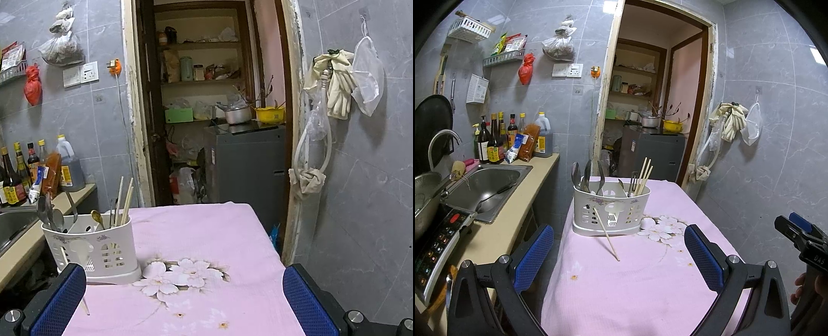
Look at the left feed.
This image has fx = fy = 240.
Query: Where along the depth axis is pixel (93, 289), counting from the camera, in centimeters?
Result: 37.2 centimeters
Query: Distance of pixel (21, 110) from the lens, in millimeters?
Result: 864 millimeters
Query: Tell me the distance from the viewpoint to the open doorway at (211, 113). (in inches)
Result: 85.0 inches
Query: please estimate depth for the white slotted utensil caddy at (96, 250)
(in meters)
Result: 0.366 meters
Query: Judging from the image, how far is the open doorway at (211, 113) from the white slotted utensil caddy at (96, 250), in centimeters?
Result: 192.5 centimeters
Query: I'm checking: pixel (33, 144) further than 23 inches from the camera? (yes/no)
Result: yes
